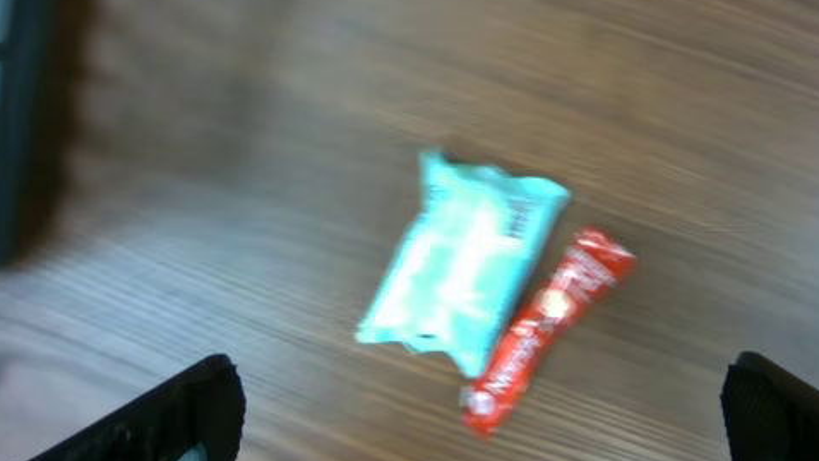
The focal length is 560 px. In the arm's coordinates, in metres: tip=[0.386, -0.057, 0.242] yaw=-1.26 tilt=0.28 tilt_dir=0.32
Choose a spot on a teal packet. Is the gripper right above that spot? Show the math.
Teal packet: at (478, 230)
Spot straight below the gripper: (484, 177)
Error right in the picture: about -0.003 m
Error up in the picture: about -0.028 m
Picture right, in the arm's axes = (cos(yaw), sin(yaw)) = (cos(-1.26), sin(-1.26)) = (0.306, -0.952)
Picture up, in the arm's axes = (-sin(yaw), cos(yaw)) = (0.952, 0.306)
Move = error right * picture right + error up * picture up = -0.003 * (0.306, -0.952) + (-0.028) * (0.952, 0.306) = (-0.028, -0.006) m
Goal = tip + move = (0.386, -0.057) + (-0.028, -0.006) = (0.358, -0.063) m
Length of the move = sqrt((-0.028)^2 + (-0.006)^2) = 0.029 m
Lined up (within 0.02 m)? 0.029 >= 0.02, so no
